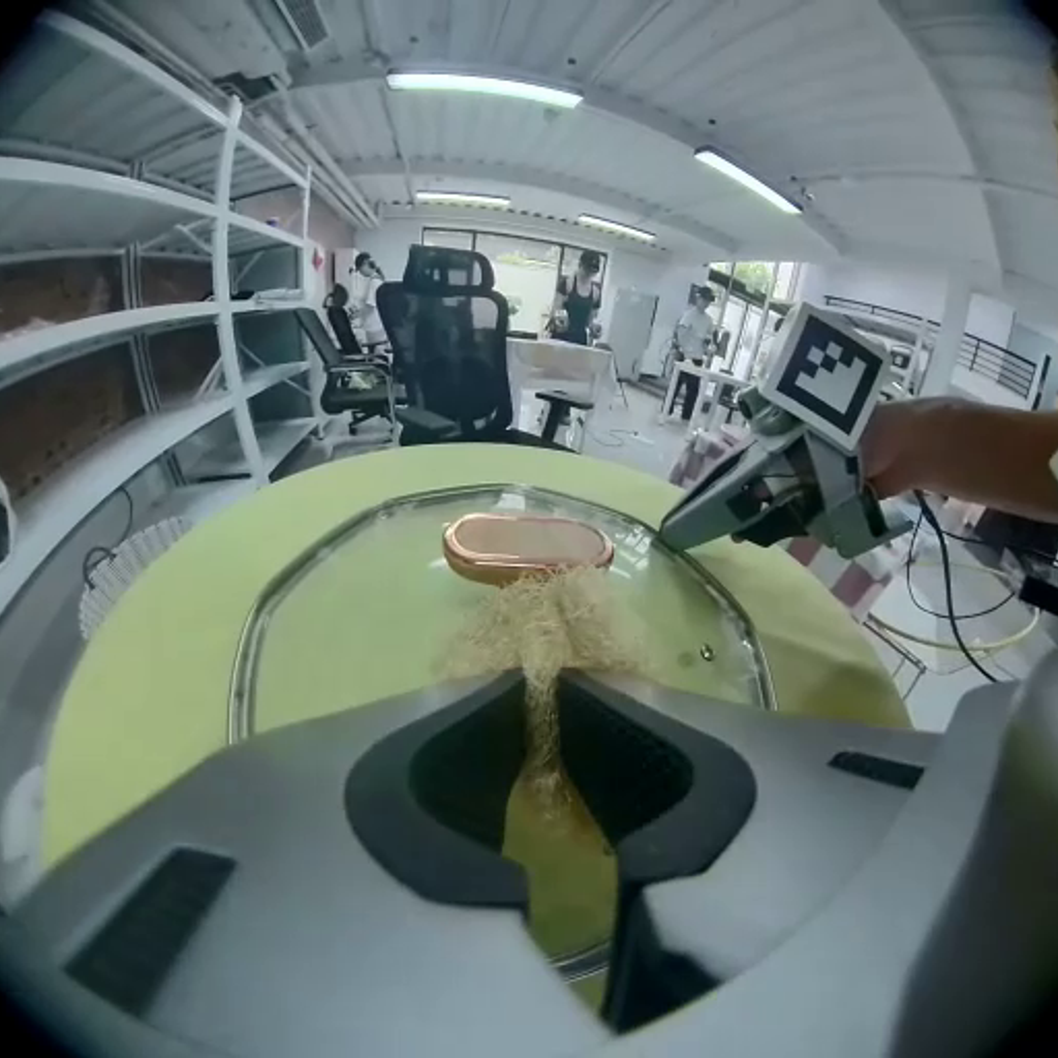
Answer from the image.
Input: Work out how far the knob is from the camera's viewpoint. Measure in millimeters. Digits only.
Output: 130
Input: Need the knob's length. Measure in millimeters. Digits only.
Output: 73
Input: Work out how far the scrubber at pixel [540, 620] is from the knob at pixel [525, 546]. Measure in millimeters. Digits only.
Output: 31
